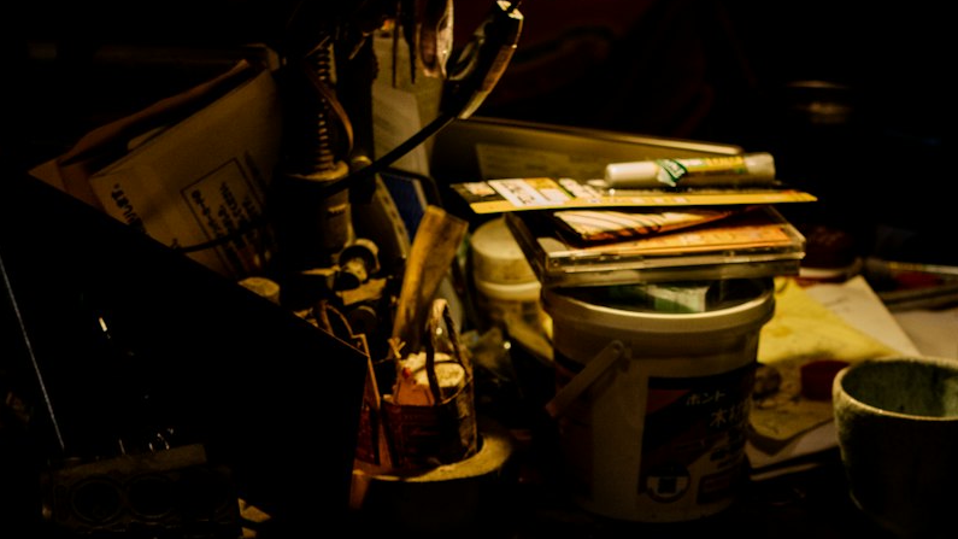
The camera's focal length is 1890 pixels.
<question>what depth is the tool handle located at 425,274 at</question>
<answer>Roughly 1.24 metres.</answer>
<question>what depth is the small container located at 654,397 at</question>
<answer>Roughly 1.22 metres.</answer>
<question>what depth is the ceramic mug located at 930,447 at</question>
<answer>Roughly 1.20 metres.</answer>
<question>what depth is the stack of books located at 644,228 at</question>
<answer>Roughly 1.28 metres.</answer>
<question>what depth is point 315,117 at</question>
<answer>Roughly 1.27 metres.</answer>
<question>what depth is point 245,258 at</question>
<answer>Roughly 1.31 metres.</answer>
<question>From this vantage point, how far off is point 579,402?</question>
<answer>1.26 metres, roughly.</answer>
